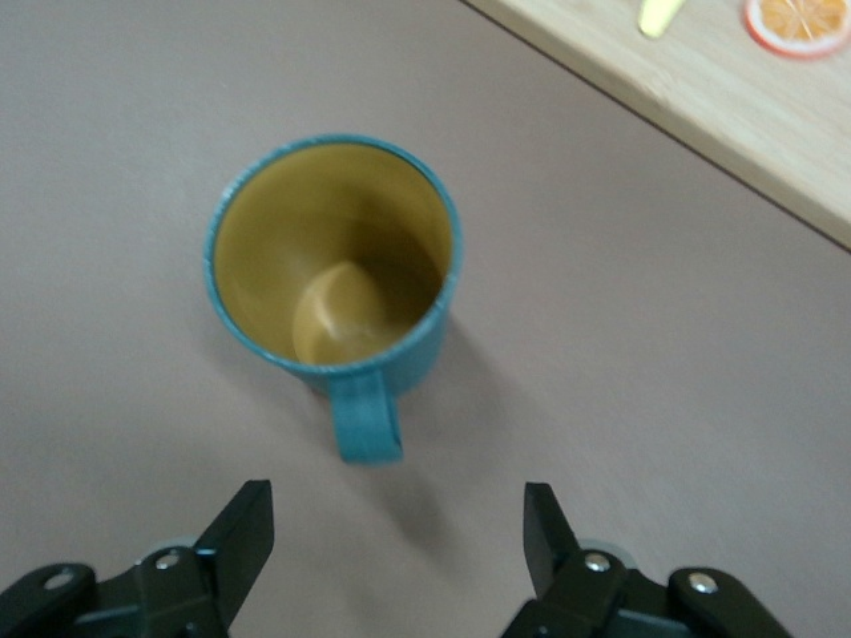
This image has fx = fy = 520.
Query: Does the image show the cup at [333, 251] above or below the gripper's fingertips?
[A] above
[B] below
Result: A
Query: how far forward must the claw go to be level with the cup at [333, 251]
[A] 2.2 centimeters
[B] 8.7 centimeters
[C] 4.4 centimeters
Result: B
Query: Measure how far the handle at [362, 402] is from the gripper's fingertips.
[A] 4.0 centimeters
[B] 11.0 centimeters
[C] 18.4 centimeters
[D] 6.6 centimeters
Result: A
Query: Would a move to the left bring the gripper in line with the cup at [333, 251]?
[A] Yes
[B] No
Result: A
